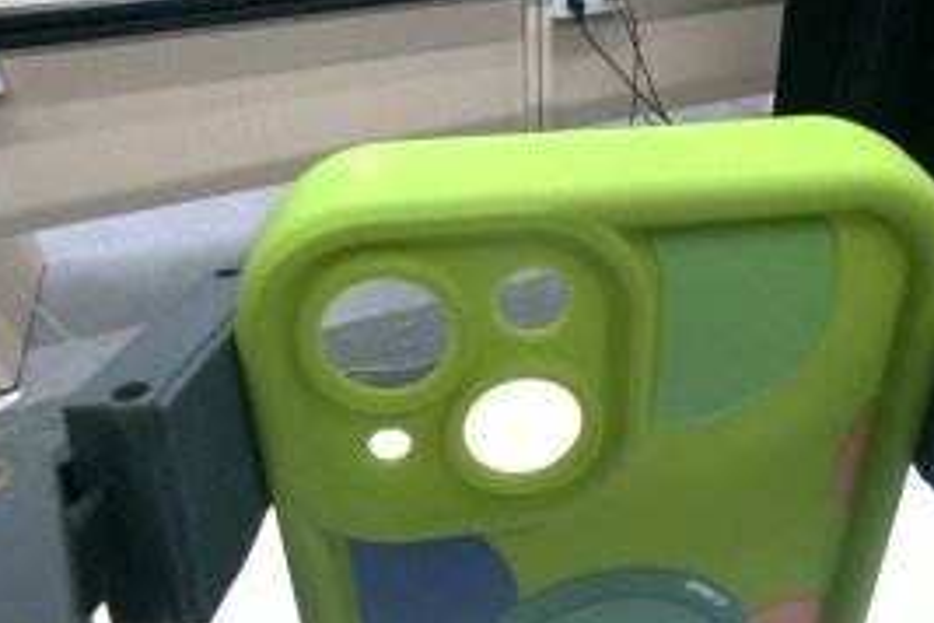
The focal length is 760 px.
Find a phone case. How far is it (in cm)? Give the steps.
Location: (718, 418)
Edge pixels: (250, 388), (928, 388)
Size in the image = 928 - 250 = 678 px
Real size: about 7.4 cm
Distance = focal length * real size / size in the image = 760 * 7.4 / 678 = 8.3 cm
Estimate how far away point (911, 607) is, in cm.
33.9
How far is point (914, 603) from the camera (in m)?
0.340
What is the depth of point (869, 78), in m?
1.366
